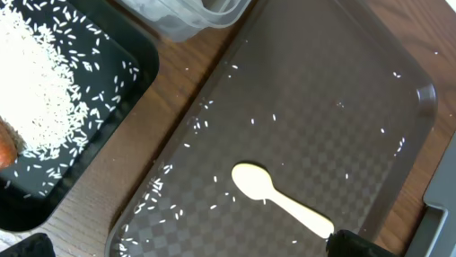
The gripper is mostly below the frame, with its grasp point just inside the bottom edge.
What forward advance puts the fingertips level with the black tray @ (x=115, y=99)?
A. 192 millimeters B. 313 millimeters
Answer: A.
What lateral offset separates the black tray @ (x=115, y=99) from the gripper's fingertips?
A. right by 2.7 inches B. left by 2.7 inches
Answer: B.
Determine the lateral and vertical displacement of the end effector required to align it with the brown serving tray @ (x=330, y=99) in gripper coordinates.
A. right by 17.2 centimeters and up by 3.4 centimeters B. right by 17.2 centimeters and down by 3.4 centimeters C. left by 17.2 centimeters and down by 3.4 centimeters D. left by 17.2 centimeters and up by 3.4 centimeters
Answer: B.
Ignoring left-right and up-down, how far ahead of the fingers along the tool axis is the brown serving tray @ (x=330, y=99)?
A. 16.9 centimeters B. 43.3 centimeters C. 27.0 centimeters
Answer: C.
